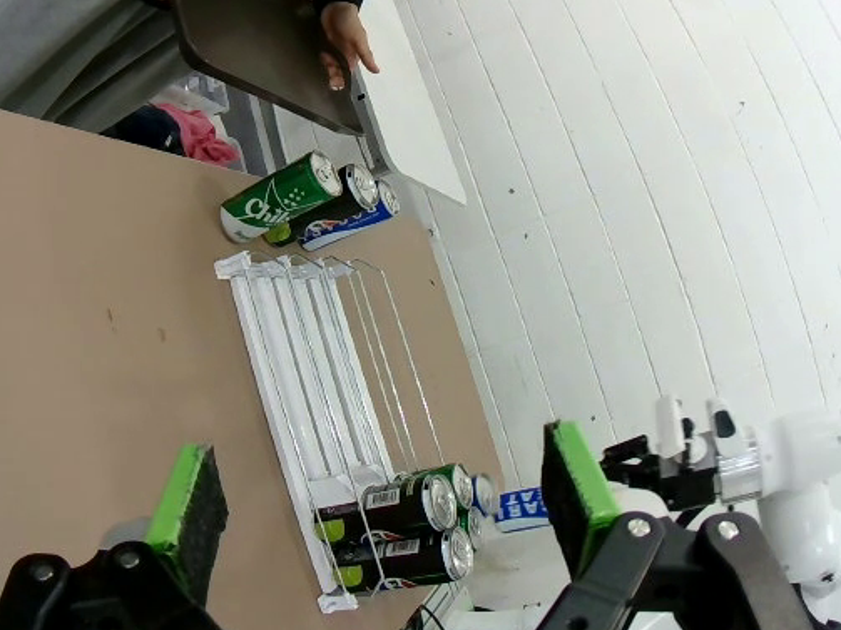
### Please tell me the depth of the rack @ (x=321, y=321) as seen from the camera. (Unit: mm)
Roughly 732 mm.

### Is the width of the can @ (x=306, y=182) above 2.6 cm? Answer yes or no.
yes

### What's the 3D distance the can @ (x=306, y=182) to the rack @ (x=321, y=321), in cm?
Roughly 21.2 cm in a straight line.

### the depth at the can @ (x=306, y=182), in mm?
About 582 mm.

